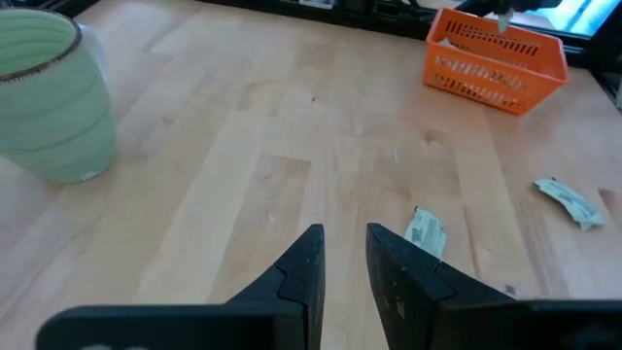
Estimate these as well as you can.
Suppose the picture were reflected as in a mirror. Where would the mug sit relative to the gripper, right or left?
A) right
B) left
A
Which way does the mug travel if it's shoved inward, toward the photo's middle, left or right?
A) right
B) left
A
Should a planner that only sees the right half of the picture be able to grasp the orange bin at (501, 68)?
A) yes
B) no
A
